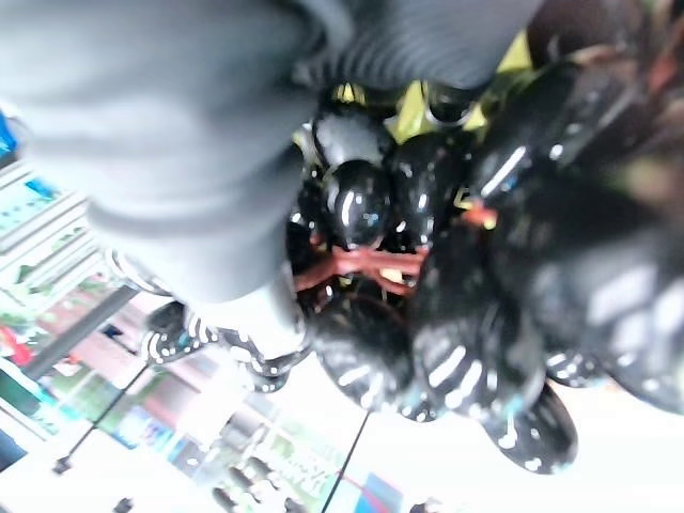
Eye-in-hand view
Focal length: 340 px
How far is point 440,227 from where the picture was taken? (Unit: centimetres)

About 8.0 cm from the camera.

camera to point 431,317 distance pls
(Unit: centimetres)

It's about 6.2 cm away.

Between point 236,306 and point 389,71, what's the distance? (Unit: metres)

My estimate is 0.060 m.

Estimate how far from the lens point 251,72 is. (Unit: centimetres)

Roughly 4.1 cm from the viewpoint.

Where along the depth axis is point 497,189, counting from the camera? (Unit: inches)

2.6 in from the camera.

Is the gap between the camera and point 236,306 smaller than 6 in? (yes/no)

yes

